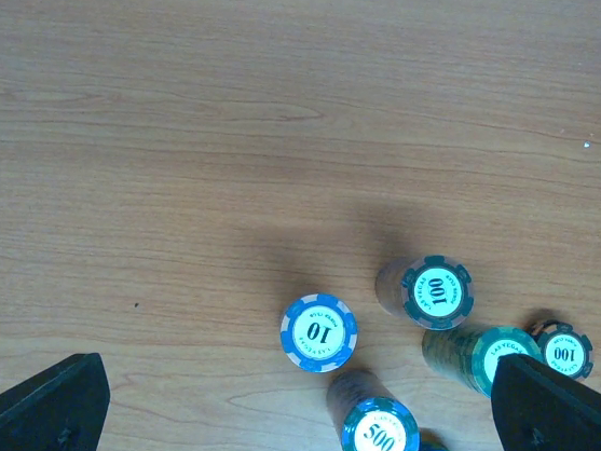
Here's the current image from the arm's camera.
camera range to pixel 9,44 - 11.9 in.
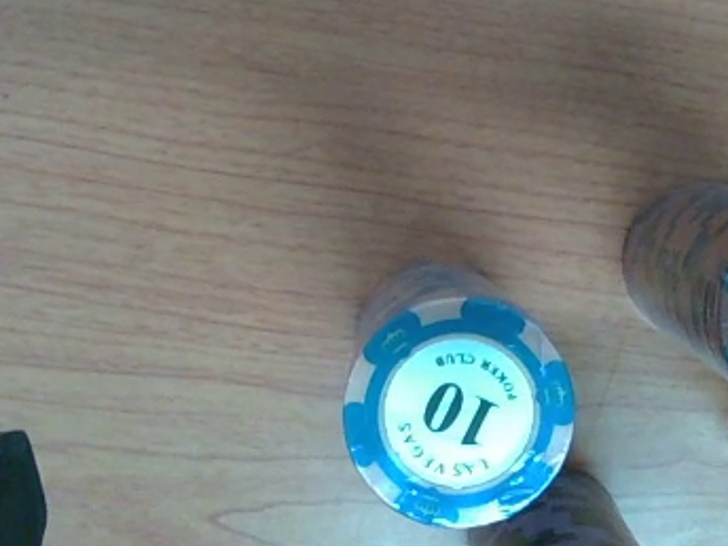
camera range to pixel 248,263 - 8.3 in.
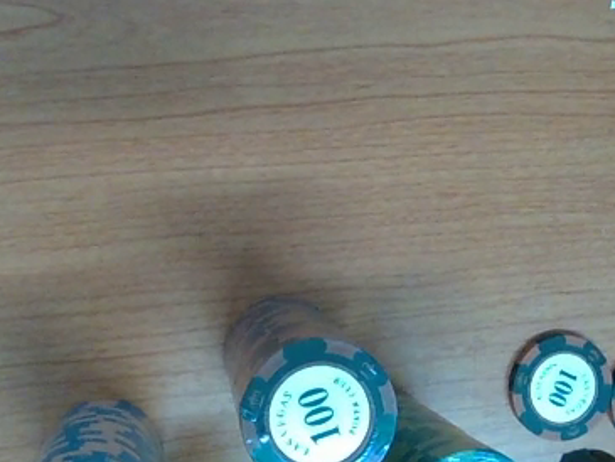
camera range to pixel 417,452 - 7.0 in.
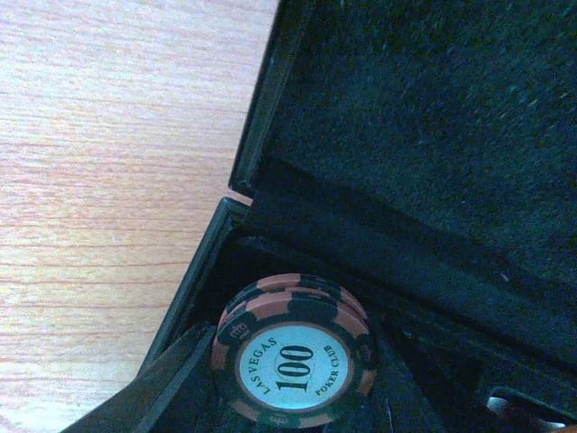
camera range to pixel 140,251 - 4.8 in.
